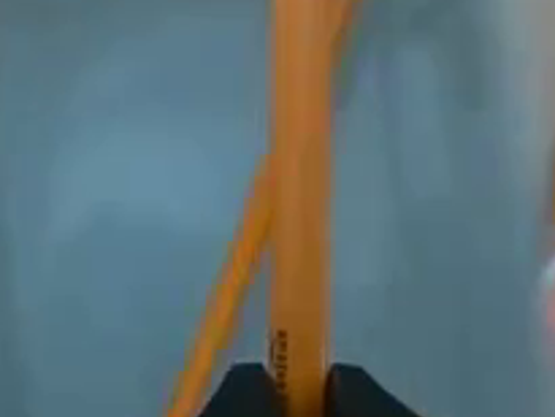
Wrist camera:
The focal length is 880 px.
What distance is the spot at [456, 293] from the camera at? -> Its depth is about 19 cm.
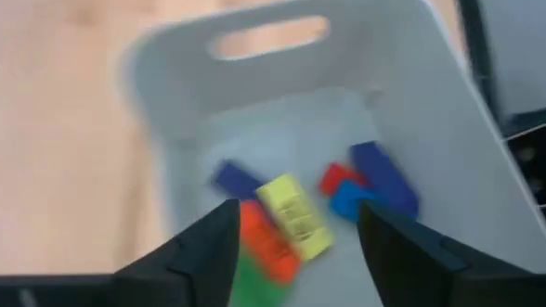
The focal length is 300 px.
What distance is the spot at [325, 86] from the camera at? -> Its depth is about 20 cm.
